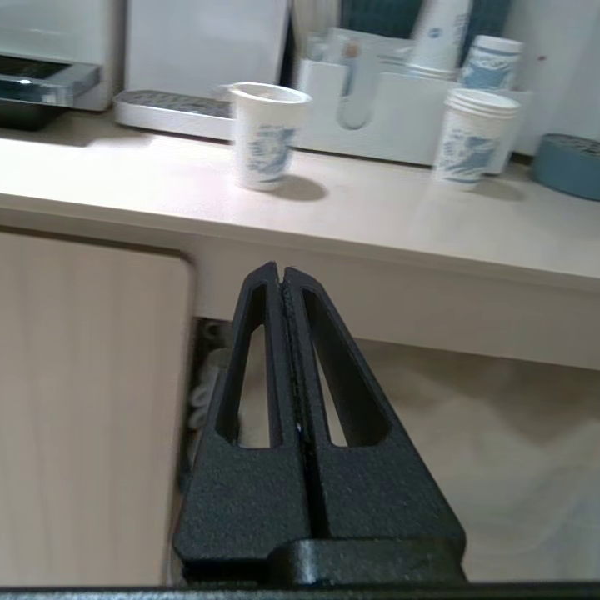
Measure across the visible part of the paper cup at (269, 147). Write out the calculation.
Actual span ~ 10.4 cm
Edge pixels: (269, 84), (269, 189)
Apparent span = 189 - 84 = 105 px
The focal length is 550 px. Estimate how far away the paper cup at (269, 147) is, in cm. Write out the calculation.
Distance from the camera = focal length * actual span / apparent span = 550 * 10.4 / 105 = 54.5 cm
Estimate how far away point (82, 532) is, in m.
0.72
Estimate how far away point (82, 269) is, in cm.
49.9
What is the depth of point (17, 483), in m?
0.67
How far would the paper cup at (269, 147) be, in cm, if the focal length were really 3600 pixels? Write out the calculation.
Distance from the camera = focal length * actual span / apparent span = 3600 * 10.4 / 105 = 356.6 cm
